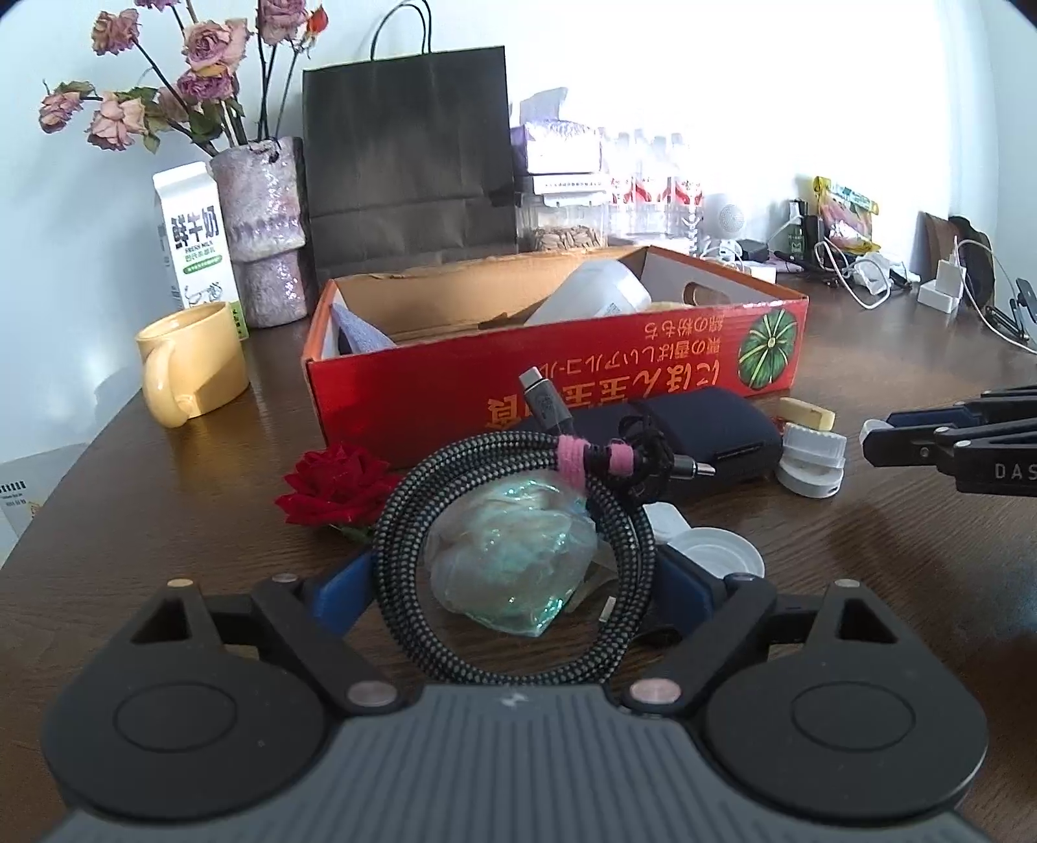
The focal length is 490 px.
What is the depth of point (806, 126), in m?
0.663
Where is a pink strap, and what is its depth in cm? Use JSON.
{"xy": [570, 449], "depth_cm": 15.1}
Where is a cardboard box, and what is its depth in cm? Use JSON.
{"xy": [448, 384], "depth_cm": 24.1}
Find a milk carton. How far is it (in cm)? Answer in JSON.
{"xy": [192, 235], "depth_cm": 42.7}
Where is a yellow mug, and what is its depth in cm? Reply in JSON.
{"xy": [192, 355], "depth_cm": 31.8}
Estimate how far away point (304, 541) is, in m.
0.214
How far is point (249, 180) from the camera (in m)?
0.451
